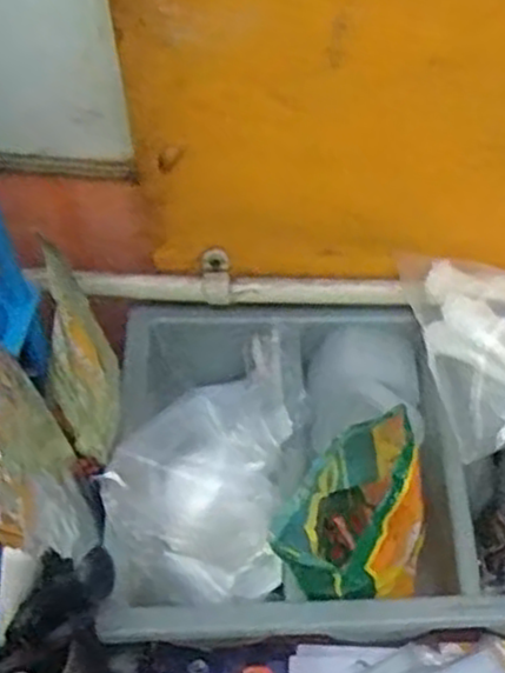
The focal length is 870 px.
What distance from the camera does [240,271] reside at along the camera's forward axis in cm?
71.0

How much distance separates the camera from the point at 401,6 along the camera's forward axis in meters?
0.568

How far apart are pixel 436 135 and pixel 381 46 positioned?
76 millimetres

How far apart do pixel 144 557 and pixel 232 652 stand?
110 mm

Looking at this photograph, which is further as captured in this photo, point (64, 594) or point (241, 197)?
point (241, 197)

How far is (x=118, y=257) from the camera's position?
2.560 ft

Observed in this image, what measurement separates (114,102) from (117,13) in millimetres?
114

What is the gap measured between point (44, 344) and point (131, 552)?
0.170 meters

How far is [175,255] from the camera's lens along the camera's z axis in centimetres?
70.1

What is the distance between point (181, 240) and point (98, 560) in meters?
0.266

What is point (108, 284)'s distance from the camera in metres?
0.711

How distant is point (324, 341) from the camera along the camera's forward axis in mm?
722

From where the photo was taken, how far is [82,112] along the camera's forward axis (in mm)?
687

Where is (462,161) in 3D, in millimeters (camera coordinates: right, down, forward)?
(152, -125, 642)

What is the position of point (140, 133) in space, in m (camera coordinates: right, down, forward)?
(-0.072, -0.132, 0.620)

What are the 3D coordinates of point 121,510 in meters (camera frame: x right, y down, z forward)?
(-0.088, 0.118, 0.592)

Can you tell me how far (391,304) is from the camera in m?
0.708

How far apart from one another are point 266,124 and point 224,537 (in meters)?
0.288

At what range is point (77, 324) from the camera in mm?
615
